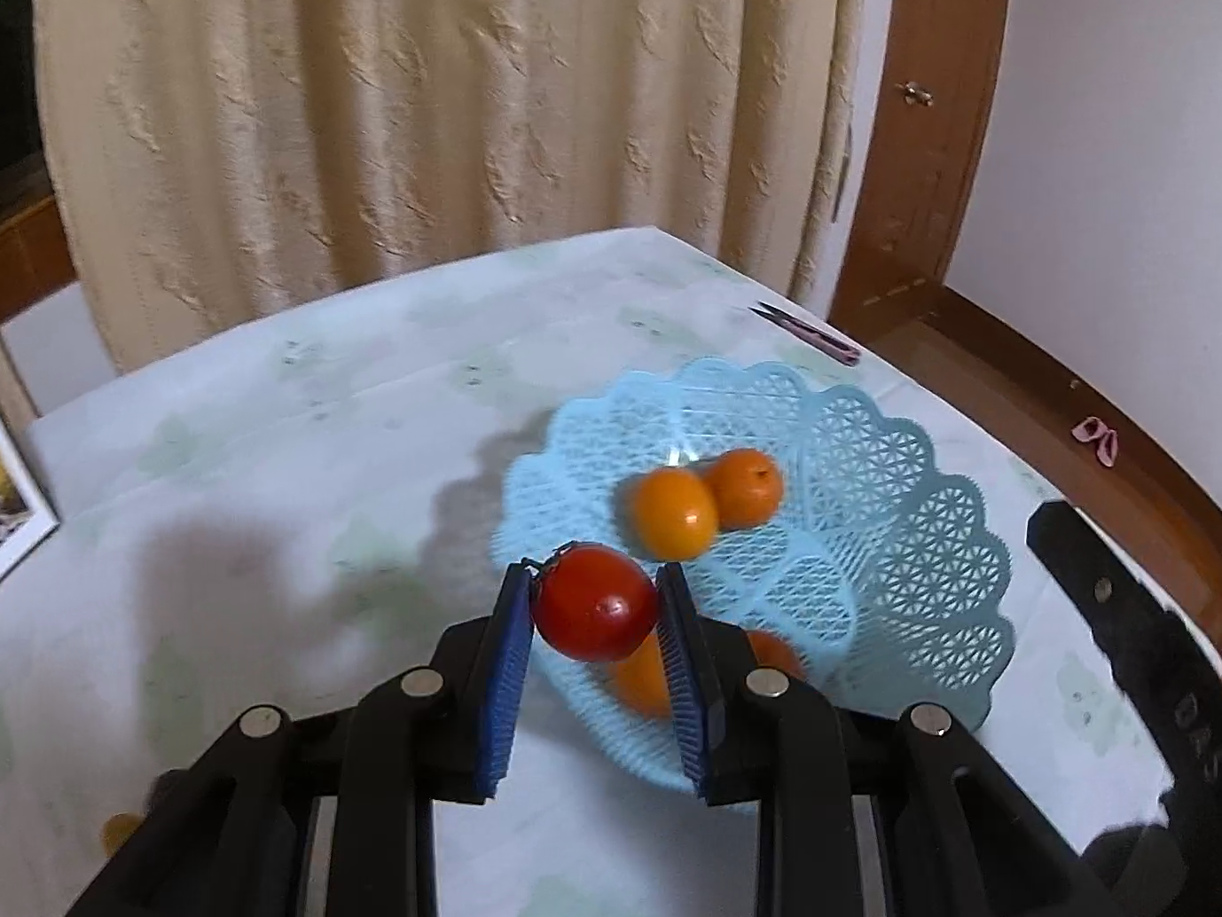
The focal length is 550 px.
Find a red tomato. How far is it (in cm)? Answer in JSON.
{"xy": [597, 605], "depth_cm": 10.9}
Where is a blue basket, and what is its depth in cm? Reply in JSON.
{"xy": [877, 568], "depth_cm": 23.3}
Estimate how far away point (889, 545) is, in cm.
23.5
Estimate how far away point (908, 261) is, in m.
1.692
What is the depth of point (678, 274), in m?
0.474
